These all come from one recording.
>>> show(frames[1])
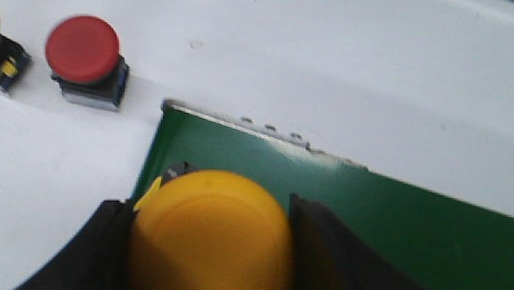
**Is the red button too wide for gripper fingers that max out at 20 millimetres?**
Yes

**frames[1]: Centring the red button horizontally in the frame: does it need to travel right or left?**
Right

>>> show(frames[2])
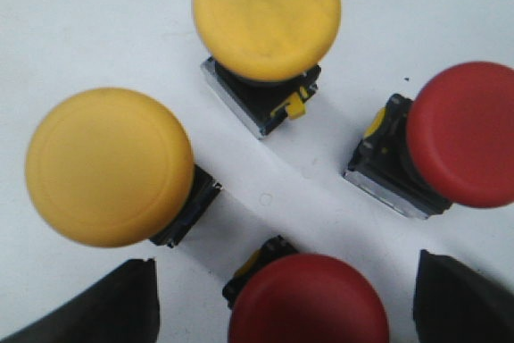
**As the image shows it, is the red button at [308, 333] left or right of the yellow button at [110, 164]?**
Right

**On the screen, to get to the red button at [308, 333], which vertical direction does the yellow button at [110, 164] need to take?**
Down

